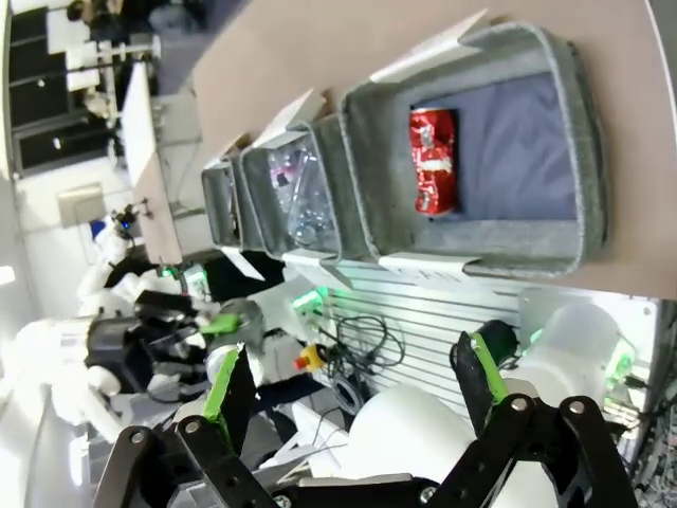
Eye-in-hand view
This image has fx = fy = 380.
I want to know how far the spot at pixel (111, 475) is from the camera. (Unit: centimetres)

7.3 centimetres, roughly.

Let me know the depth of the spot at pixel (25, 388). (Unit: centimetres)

Approximately 261.3 centimetres.

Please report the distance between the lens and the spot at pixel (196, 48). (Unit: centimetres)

The camera is 318.5 centimetres from the spot at pixel (196, 48).

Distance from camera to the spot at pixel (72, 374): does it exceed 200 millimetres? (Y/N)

Y

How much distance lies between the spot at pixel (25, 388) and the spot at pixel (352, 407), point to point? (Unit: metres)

~3.438 metres

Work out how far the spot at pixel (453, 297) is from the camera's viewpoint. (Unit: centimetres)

Roughly 72.8 centimetres.

